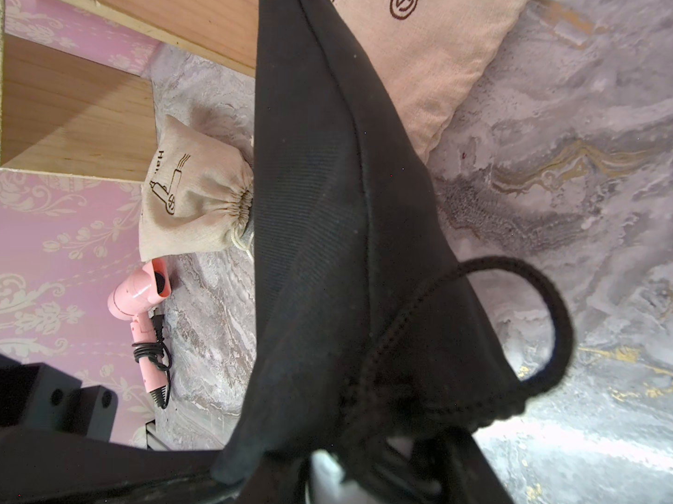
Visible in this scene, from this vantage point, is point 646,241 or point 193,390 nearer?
point 646,241

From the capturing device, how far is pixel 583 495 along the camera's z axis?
16.8 centimetres

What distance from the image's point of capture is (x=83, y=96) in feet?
1.89

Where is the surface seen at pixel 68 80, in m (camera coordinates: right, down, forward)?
(-0.443, -0.269, 0.562)

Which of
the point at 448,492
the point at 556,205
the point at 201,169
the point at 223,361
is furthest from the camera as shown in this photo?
the point at 223,361

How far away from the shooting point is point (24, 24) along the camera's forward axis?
0.61m

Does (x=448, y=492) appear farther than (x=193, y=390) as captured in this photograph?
No

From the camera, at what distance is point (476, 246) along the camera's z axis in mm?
204

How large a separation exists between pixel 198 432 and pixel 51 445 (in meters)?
0.50

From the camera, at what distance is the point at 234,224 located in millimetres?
379

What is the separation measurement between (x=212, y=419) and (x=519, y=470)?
45.4 cm

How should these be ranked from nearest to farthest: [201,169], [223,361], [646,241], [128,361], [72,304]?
1. [646,241]
2. [201,169]
3. [223,361]
4. [72,304]
5. [128,361]

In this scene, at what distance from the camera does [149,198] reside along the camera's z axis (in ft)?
1.35

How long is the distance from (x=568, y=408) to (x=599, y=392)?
1.9cm

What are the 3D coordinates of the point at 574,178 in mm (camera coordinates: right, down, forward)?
(135, -39, 162)

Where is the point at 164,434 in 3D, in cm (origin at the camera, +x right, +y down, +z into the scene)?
(-33.7, 33.6, 67.4)

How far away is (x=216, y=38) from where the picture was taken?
323mm

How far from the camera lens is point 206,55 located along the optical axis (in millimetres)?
320

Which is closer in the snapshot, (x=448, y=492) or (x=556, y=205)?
(x=448, y=492)

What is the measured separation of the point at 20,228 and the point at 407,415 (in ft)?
2.76

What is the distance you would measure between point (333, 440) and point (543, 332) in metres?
0.17

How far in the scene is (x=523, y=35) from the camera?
176 millimetres

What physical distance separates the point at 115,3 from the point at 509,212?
1.108 ft
